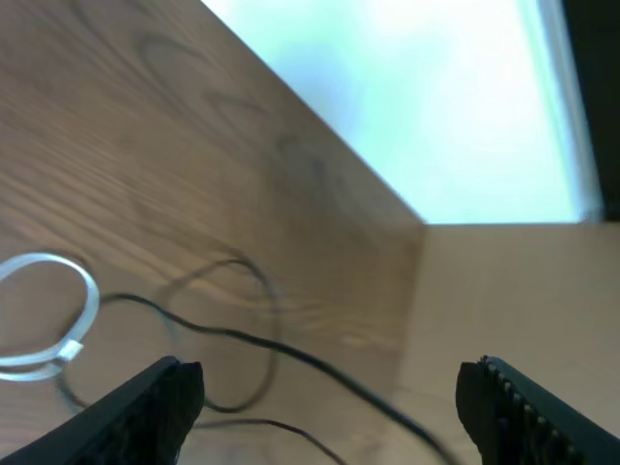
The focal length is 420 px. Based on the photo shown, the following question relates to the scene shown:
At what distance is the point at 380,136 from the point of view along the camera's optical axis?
0.741m

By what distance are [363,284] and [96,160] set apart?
55.1cm

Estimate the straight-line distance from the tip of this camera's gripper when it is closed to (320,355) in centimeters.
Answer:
67.8

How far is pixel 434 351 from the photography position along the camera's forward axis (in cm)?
94.3

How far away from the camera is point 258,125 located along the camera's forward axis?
62.0 centimetres

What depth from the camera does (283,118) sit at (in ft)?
2.167

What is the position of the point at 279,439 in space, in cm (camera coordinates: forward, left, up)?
(66.9, 4.8, -33.0)

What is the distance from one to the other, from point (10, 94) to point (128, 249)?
7.12 inches

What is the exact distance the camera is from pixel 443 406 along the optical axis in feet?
2.915

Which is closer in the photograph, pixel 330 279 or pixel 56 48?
pixel 56 48

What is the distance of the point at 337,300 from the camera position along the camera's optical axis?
782mm

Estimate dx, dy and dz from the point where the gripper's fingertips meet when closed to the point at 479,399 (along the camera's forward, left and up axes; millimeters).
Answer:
(-3, -34, -4)

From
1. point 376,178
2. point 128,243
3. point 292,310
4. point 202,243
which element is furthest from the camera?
point 376,178

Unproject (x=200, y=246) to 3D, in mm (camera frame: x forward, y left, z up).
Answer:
(549, 140, -17)

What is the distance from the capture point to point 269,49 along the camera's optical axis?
0.601 m

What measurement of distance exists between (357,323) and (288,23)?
551 millimetres

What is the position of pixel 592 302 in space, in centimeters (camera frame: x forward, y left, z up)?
(78.4, -55.1, -13.7)

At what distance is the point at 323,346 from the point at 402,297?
30.3 cm

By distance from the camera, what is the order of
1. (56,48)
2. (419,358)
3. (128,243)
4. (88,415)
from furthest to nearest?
(419,358) → (128,243) → (56,48) → (88,415)

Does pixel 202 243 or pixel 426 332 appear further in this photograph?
pixel 426 332

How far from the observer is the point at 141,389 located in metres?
0.078

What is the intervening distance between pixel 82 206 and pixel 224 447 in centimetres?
37.4

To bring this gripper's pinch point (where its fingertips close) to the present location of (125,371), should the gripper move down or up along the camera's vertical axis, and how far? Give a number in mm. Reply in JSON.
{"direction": "down", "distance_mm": 121}

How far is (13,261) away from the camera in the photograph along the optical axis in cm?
39.3

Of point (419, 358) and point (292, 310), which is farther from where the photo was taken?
point (419, 358)

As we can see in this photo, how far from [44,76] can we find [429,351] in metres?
0.867

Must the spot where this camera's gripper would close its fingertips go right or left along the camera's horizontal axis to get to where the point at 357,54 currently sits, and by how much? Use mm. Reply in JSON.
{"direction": "right", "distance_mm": 60}
